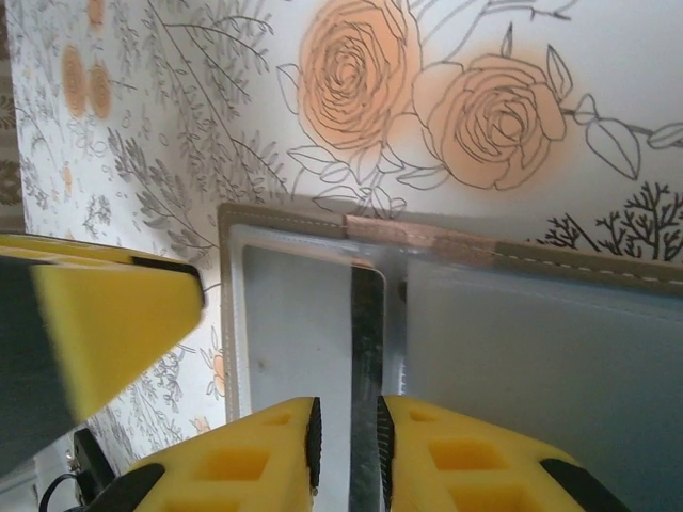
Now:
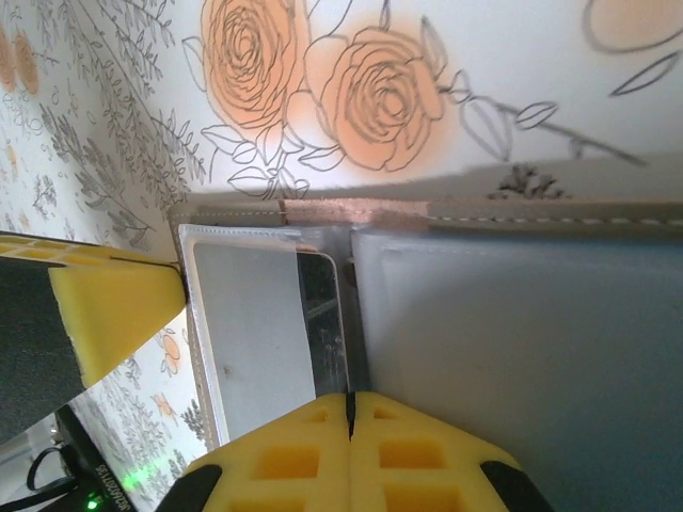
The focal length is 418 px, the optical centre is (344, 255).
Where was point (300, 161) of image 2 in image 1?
[398, 180]
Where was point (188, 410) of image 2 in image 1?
hidden
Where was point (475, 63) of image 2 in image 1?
[604, 87]
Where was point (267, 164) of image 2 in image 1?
[360, 184]
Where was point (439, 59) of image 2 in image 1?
[564, 83]
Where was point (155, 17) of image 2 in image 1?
[249, 46]
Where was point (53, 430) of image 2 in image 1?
[69, 456]
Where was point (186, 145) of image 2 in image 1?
[268, 165]
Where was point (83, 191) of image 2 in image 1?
[143, 210]
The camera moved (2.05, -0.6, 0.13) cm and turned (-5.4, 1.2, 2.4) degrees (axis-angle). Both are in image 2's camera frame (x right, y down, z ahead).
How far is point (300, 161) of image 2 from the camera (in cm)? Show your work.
In image 1: (398, 180)
Lens distortion: small
Corrected for the turn = (398, 180) rotated by (5.4, -1.2, -2.4) degrees = (386, 137)
Disparity in x = 386 - 300 = 86 px
Pixels from centre = 386 - 344 = 42 px
Depth = (focal length * move right - pixels from centre * move ahead) / disparity = (418 * 2.05 - 42 * 0.13) / 86 = (856.9 - 5.46) / 86 = 851.44 / 86 = 9.9 cm
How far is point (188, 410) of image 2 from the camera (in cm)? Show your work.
In image 1: hidden, so can't triangulate
Depth by eye ≈ 18.5 cm
